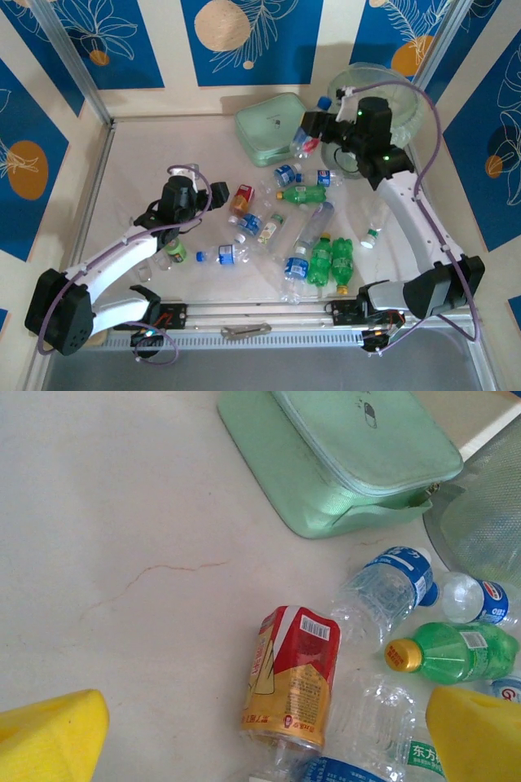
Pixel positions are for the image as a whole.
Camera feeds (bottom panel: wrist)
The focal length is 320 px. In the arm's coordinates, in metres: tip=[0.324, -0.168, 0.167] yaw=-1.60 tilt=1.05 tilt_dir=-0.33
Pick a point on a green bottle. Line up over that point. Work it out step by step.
Green bottle: pixel (456, 651)
Spot straight below the gripper: (164, 742)
Offset right in the picture: about 0.241 m
Offset up in the picture: about 0.077 m
Picture right, in the arm's axes = (cos(yaw), sin(yaw)) = (cos(-1.60), sin(-1.60)) = (-0.029, -1.000)
Picture up, in the arm's axes = (-sin(yaw), cos(yaw)) = (1.000, -0.029)
Move = offset right * picture right + offset up * picture up = 0.241 * (-0.029, -1.000) + 0.077 * (1.000, -0.029) = (0.070, -0.243) m
Goal = tip + move = (0.324, -0.168) + (0.070, -0.243) = (0.394, -0.411) m
Distance to move = sqrt(0.070^2 + (-0.243)^2) = 0.253 m
Lined up before the move (within 0.02 m)? 0.253 >= 0.02, so no
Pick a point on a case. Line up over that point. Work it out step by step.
Case: pixel (358, 457)
Spot straight below the gripper: (164, 742)
Offset right in the picture: about 0.128 m
Offset up in the picture: about 0.242 m
Picture right, in the arm's axes = (cos(yaw), sin(yaw)) = (cos(-1.60), sin(-1.60)) = (-0.029, -1.000)
Picture up, in the arm's axes = (-sin(yaw), cos(yaw)) = (1.000, -0.029)
Move = offset right * picture right + offset up * picture up = 0.128 * (-0.029, -1.000) + 0.242 * (1.000, -0.029) = (0.238, -0.135) m
Goal = tip + move = (0.324, -0.168) + (0.238, -0.135) = (0.562, -0.303) m
Distance to move = sqrt(0.238^2 + (-0.135)^2) = 0.274 m
Lined up before the move (within 0.02 m)? 0.274 >= 0.02, so no
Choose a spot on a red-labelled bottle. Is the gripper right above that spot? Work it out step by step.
Red-labelled bottle: pixel (293, 676)
Spot straight below the gripper: (164, 742)
Offset right in the picture: about 0.066 m
Offset up in the picture: about 0.037 m
Picture right, in the arm's axes = (cos(yaw), sin(yaw)) = (cos(-1.60), sin(-1.60)) = (-0.029, -1.000)
Picture up, in the arm's axes = (-sin(yaw), cos(yaw)) = (1.000, -0.029)
Move = offset right * picture right + offset up * picture up = 0.066 * (-0.029, -1.000) + 0.037 * (1.000, -0.029) = (0.035, -0.067) m
Goal = tip + move = (0.324, -0.168) + (0.035, -0.067) = (0.359, -0.235) m
Distance to move = sqrt(0.035^2 + (-0.067)^2) = 0.076 m
Lined up (within 0.02 m)? 0.076 >= 0.02, so no
